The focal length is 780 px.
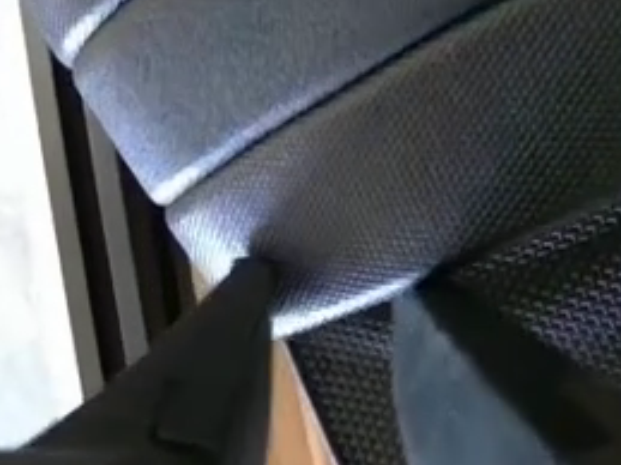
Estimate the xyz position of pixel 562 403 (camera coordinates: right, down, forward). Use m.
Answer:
(0.021, 0.014, 0.068)

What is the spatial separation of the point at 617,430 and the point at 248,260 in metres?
0.06

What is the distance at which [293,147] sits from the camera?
0.351ft

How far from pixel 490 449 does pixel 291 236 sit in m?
0.05

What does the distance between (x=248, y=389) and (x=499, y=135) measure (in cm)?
4.9

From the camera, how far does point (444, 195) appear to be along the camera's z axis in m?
0.10

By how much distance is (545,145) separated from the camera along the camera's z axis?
0.10m

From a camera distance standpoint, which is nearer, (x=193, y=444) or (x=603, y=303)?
(x=193, y=444)

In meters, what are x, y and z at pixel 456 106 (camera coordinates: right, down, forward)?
(0.019, -0.016, 0.101)

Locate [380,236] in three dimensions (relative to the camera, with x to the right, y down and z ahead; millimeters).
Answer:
(9, 0, 107)

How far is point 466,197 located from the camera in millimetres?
104

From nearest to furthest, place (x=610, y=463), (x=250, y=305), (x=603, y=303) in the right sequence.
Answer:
(x=610, y=463) → (x=250, y=305) → (x=603, y=303)

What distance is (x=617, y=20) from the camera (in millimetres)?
95

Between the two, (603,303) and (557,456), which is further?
(603,303)

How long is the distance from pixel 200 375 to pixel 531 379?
0.099 ft

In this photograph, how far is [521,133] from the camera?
0.329 ft

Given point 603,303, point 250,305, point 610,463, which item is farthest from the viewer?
point 603,303

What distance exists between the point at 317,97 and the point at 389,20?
0.01 metres

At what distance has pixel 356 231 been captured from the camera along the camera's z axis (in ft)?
0.35

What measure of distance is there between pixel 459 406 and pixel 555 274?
4.0 centimetres

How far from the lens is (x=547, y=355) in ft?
0.26

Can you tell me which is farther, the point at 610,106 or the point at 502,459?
the point at 610,106

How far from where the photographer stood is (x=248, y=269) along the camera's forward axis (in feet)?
0.33
